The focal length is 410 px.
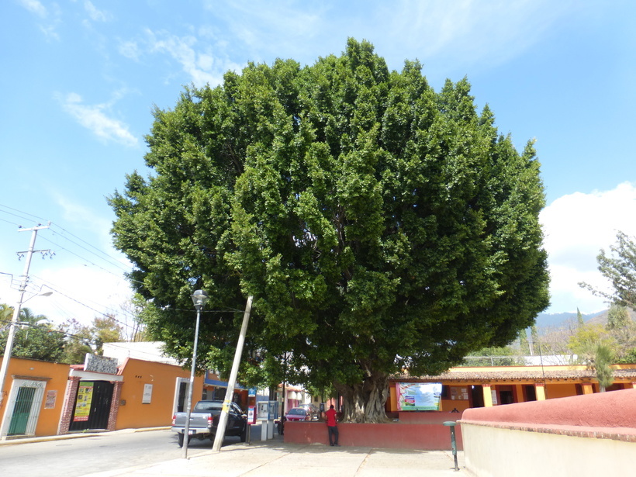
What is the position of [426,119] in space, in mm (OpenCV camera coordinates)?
(3473, -3782, 13055)

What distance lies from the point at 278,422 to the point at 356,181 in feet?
47.2

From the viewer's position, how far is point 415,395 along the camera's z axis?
24625mm

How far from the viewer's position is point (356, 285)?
11.9 metres

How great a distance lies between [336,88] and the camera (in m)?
14.2

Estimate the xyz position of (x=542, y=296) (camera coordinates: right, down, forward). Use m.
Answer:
(8.72, 2.26, 15.90)

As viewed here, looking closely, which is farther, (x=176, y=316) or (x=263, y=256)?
(x=176, y=316)

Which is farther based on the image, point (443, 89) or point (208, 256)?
point (443, 89)

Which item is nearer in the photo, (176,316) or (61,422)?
(176,316)

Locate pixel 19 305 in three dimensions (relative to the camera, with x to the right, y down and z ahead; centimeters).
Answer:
(-1373, 307, 1886)

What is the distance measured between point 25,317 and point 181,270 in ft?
82.5

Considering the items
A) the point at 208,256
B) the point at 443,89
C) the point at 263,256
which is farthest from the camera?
the point at 443,89

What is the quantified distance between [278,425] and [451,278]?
12.6 m

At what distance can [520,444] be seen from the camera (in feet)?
18.6

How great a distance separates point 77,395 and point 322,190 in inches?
709

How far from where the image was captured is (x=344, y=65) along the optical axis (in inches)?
599

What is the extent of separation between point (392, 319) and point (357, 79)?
8410 mm

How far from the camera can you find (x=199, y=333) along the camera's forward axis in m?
15.4

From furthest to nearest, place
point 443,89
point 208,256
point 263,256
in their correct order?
point 443,89
point 208,256
point 263,256

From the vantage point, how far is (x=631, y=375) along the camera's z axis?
2525cm

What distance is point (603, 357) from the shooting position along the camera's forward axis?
25125 mm

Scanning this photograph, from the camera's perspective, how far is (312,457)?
12055mm

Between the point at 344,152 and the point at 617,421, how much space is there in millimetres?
10450
